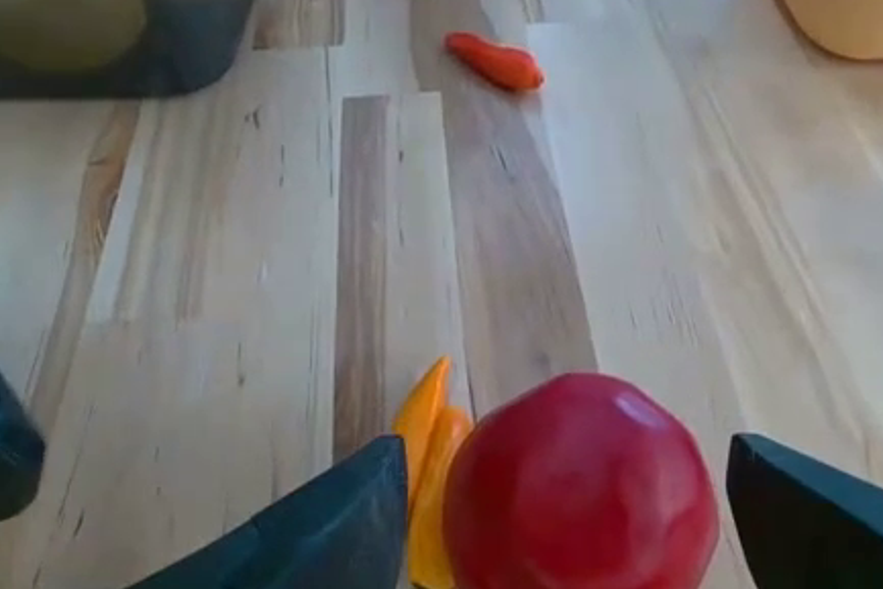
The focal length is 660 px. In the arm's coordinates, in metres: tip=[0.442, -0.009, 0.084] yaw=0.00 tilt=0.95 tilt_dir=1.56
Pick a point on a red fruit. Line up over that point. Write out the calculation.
Red fruit: at (582, 514)
Spot straight below the gripper: (567, 533)
Gap right in the picture: about 0.003 m
Gap up in the picture: about 0.004 m
Picture right, in the arm's axes = (cos(yaw), sin(yaw)) = (cos(0.00), sin(0.00)) = (1.000, 0.000)
Picture up, in the arm's axes = (-sin(yaw), cos(yaw)) = (0.000, 1.000)
Move = gap right * picture right + gap up * picture up = 0.003 * (1.000, 0.000) + 0.004 * (0.000, 1.000) = (0.003, 0.004) m
New position = tip + move = (0.442, -0.009) + (0.003, 0.004) = (0.445, -0.005) m
Distance to move = sqrt(0.003^2 + 0.004^2) = 0.005 m
Lined up before the move (within 0.02 m)? 0.005 < 0.02, so yes
